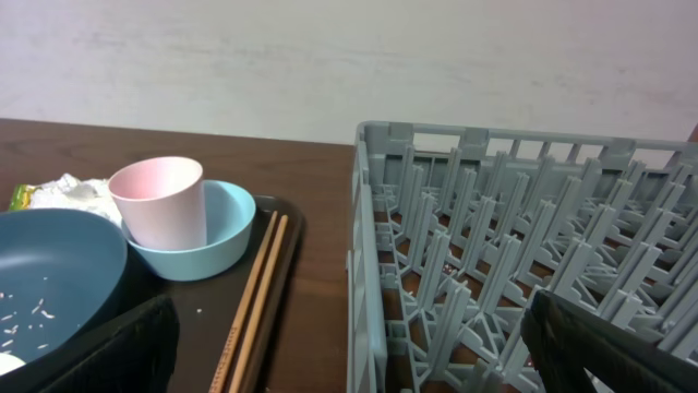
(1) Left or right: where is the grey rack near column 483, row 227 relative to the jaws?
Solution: Right.
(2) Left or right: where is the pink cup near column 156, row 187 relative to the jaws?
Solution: Left.
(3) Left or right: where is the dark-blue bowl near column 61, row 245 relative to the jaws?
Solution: Left.
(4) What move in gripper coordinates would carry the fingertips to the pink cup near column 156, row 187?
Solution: Left 17.4 centimeters, then down 5.6 centimeters, then forward 22.1 centimeters.
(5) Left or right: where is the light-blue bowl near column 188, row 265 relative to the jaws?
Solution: Left.
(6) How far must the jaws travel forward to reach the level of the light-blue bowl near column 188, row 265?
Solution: 18.0 centimeters.
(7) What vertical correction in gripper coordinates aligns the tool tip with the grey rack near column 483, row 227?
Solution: Down 8.8 centimeters.
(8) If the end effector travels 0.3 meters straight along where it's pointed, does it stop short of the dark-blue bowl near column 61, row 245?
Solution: Nope.
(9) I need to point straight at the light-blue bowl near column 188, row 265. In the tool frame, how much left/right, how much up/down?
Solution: Left 13.8 centimeters, then down 11.2 centimeters.
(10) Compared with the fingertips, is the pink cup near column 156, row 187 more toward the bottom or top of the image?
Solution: Top.
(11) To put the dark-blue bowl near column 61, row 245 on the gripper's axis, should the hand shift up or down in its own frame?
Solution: Down.
